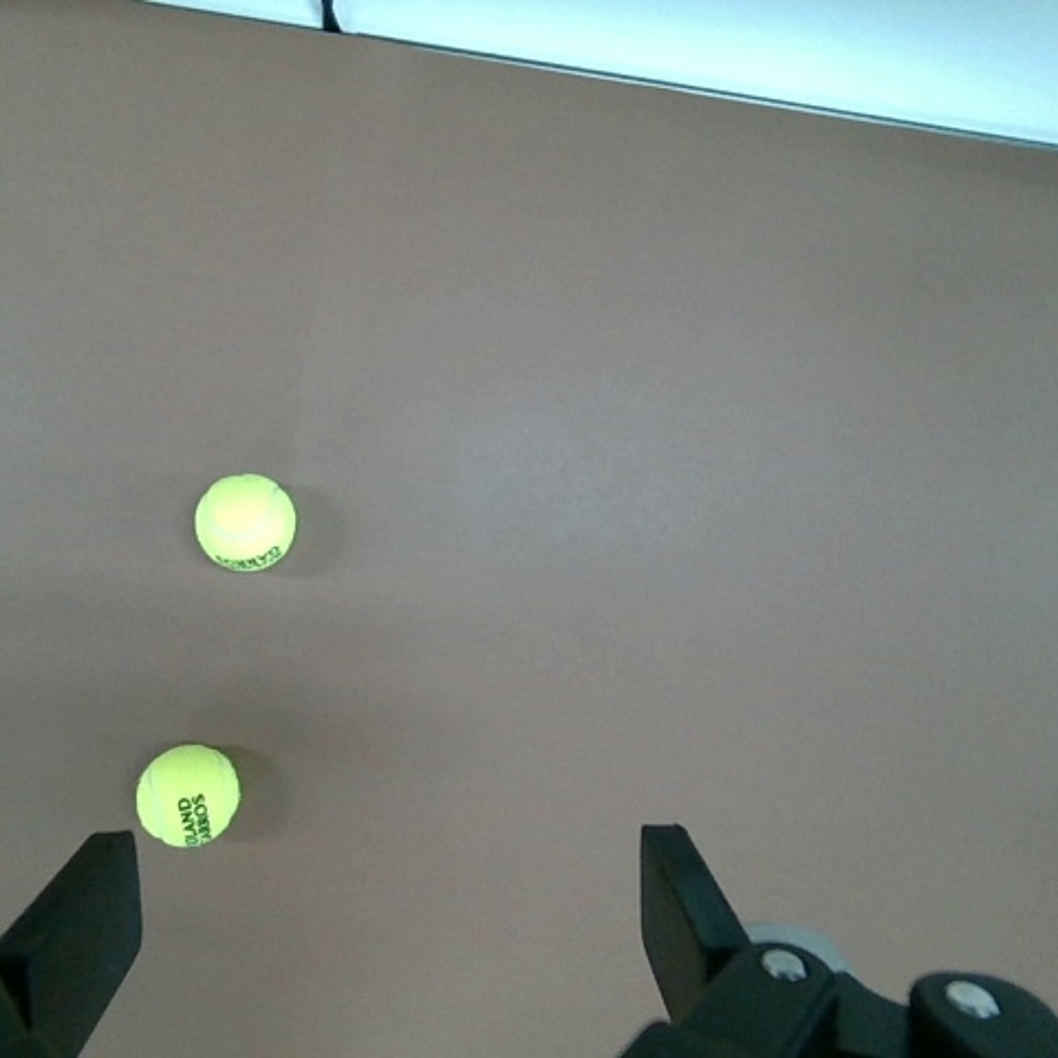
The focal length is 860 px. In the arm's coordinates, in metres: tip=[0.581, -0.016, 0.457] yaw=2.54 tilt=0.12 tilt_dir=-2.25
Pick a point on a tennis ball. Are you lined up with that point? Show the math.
Tennis ball: at (188, 787)
Spot straight below the gripper: (420, 619)
Error right in the image ≈ -0.154 m
Error up in the image ≈ -0.102 m
Image right, in the arm's axes = (cos(yaw), sin(yaw)) = (cos(2.54), sin(2.54)) = (-0.824, 0.566)
Image up, in the arm's axes = (-sin(yaw), cos(yaw)) = (-0.566, -0.824)
Move = error right × image right + error up × image up = -0.154 × (-0.824, 0.566) + (-0.102) × (-0.566, -0.824) = (0.185, -0.003) m
Goal = tip + move = (0.581, -0.016) + (0.185, -0.003) = (0.766, -0.019) m
Length of the move = √(0.185² + (-0.003)²) = 0.185 m
Lined up (within 0.02 m)? 0.185 ≥ 0.02, so no
